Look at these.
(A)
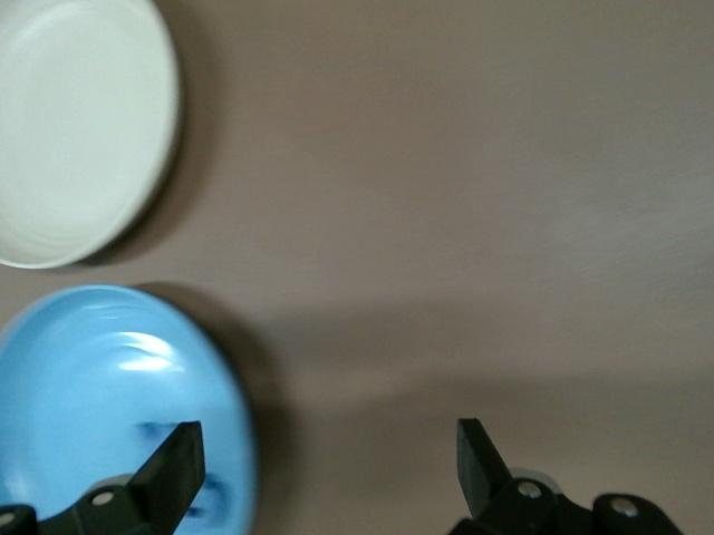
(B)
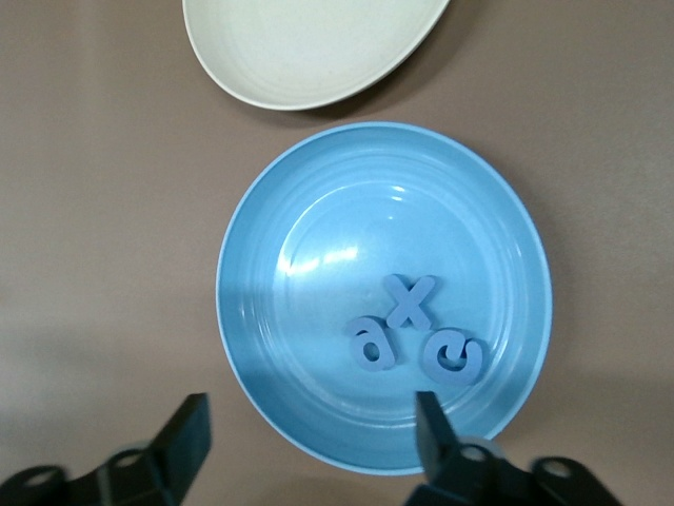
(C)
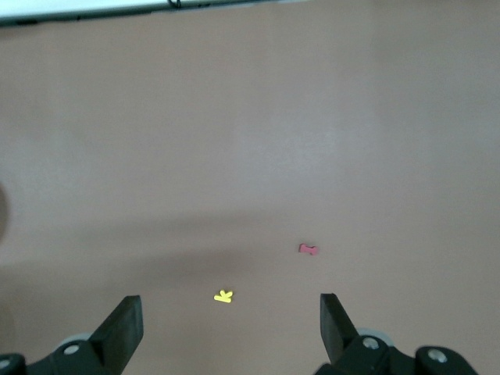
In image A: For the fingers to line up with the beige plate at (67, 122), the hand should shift 0.19 m left.
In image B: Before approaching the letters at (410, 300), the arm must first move 0.05 m right and 0.02 m up.
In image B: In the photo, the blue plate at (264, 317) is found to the left of the gripper.
